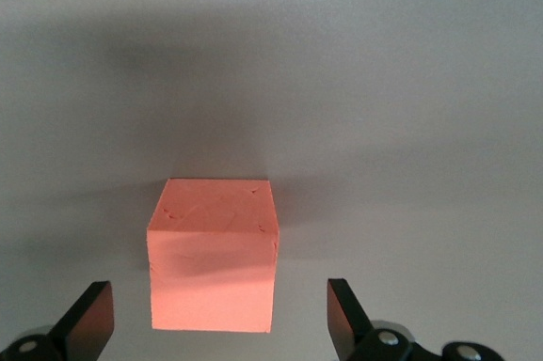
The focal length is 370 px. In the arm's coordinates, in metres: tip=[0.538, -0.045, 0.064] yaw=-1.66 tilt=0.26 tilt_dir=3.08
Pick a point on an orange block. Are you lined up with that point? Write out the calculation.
Orange block: pixel (214, 229)
Where the gripper would land: (221, 266)
Gap right in the picture ≈ -0.003 m
Gap up in the picture ≈ 0.018 m
Picture right, in the arm's axes = (cos(yaw), sin(yaw)) = (cos(-1.66), sin(-1.66)) = (-0.089, -0.996)
Picture up, in the arm's axes = (-sin(yaw), cos(yaw)) = (0.996, -0.089)
Move = gap right × picture right + gap up × picture up = -0.003 × (-0.089, -0.996) + 0.018 × (0.996, -0.089) = (0.018, 0.001) m
New position = tip + move = (0.538, -0.045) + (0.018, 0.001) = (0.556, -0.044) m
Length of the move = √(0.018² + 0.001²) = 0.018 m
Lined up (within 0.02 m)? 0.018 < 0.02, so yes
